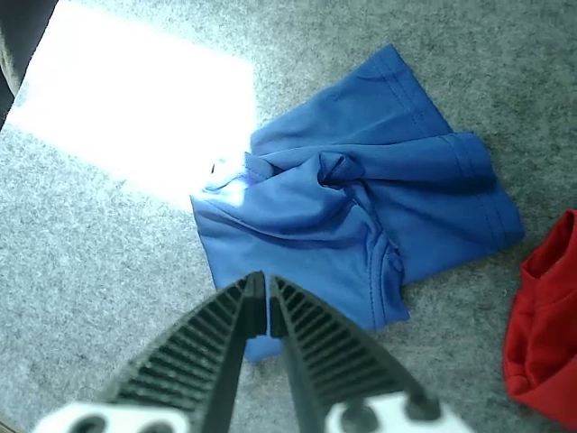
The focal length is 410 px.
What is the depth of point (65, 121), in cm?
35.2
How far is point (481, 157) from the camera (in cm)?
25.3
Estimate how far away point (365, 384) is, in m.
0.08
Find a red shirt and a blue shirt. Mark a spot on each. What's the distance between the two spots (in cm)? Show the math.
Red shirt: at (544, 334), depth ≈ 24.2 cm
Blue shirt: at (361, 216), depth ≈ 27.0 cm
Gap in the image plane ≈ 12.5 cm
Depth gap = 27.0 - 24.2 = 2.8 cm
Total distance = √(gap in the image plane² + depth gap²) = √(12.5² + 2.8²) = 12.8 cm
